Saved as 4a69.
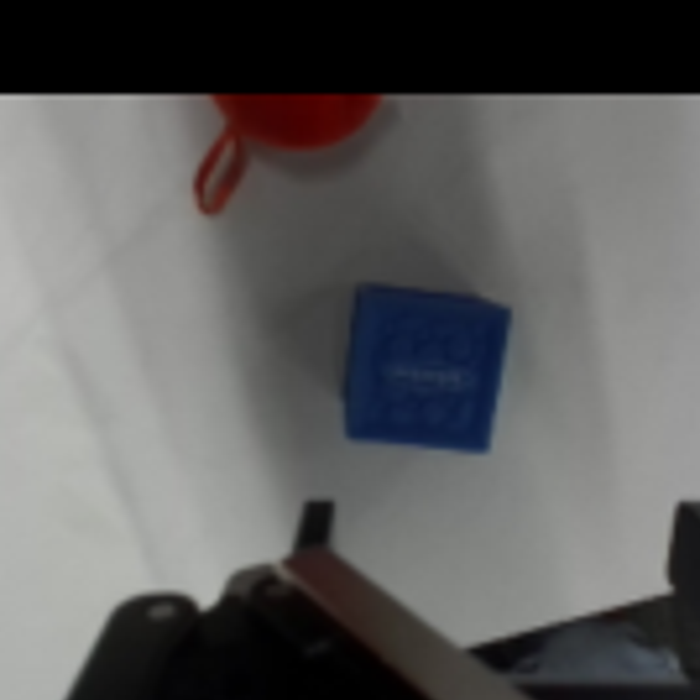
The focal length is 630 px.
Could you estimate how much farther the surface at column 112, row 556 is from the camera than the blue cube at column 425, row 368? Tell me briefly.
The surface at column 112, row 556 is 6.2cm farther back.
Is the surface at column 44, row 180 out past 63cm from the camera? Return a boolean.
false
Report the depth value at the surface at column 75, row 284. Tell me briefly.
Roughly 27.3cm.
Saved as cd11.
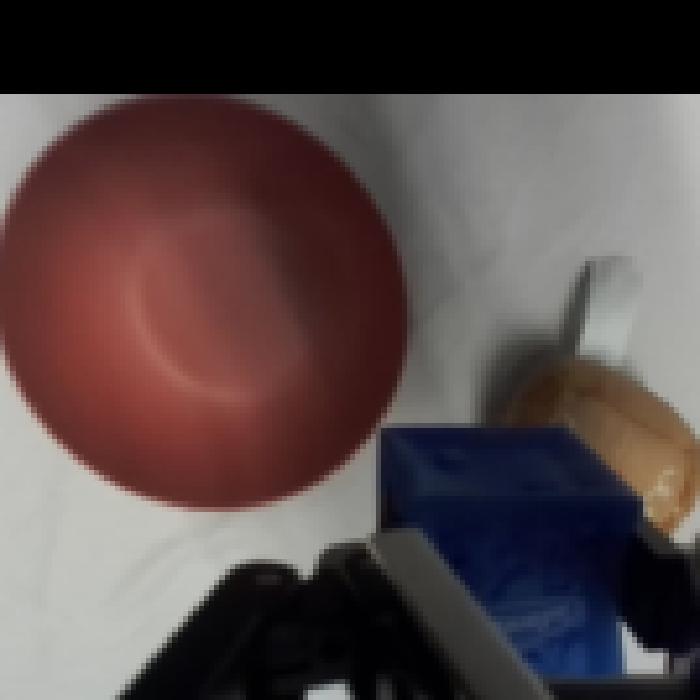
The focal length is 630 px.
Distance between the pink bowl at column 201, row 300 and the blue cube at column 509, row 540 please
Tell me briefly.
Best guess: 23.5cm.
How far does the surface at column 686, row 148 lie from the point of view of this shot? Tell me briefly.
About 31.9cm.
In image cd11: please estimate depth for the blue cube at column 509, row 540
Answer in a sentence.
The camera is 12.6cm from the blue cube at column 509, row 540.
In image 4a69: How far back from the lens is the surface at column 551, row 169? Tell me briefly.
Roughly 26.8cm.
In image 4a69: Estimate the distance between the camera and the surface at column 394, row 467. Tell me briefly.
Around 28.5cm.
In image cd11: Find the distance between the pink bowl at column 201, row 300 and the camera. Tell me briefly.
It's 32.5cm away.
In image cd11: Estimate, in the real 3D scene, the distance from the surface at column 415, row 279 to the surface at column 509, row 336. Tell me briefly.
Around 5.9cm, point to point.
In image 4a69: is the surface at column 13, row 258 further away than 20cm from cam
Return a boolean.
true
